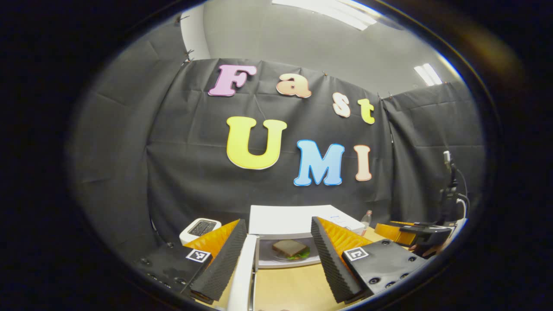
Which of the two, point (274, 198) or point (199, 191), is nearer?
point (199, 191)

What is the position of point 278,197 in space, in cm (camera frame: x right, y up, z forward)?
(1.1, -26.0, 77.7)

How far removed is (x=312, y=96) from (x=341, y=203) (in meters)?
0.890

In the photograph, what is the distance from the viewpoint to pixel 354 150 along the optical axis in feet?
3.036

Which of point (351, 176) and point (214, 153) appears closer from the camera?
point (214, 153)

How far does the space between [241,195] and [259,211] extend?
0.217m

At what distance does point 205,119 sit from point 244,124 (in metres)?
0.239

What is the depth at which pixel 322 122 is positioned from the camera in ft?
2.869

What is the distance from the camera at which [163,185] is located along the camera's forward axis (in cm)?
57.8

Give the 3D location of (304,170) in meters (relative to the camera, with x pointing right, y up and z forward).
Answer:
(0.173, -0.087, 0.829)

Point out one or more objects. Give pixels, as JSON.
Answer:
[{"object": "open door", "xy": [242, 276]}]

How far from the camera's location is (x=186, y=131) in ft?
2.145

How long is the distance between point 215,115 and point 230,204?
587 millimetres

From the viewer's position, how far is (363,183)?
89.9 cm

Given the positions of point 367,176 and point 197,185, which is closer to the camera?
point 197,185

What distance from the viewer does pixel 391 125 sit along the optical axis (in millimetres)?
967

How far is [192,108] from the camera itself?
67.2 centimetres

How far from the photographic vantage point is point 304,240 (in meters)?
0.561
